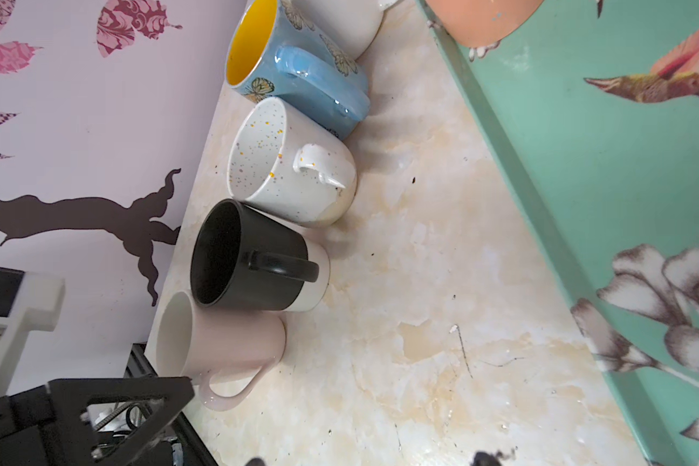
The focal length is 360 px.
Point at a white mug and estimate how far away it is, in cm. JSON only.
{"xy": [289, 168], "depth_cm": 28.7}
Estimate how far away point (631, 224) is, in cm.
19.4
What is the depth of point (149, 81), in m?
0.64
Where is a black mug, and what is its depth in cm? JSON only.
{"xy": [257, 266], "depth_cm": 27.8}
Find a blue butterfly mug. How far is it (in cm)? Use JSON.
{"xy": [286, 62], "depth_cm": 28.8}
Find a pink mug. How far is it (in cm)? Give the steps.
Location: (225, 345)
Edges: (156, 339), (269, 368)
Size in the image = √((269 - 156)² + (368 - 339)²) = 117 px
True size ≈ 11.0 cm
Depth = focal length × true size / size in the image = 360 × 11.0 / 117 = 33.8 cm
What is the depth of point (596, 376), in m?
0.20
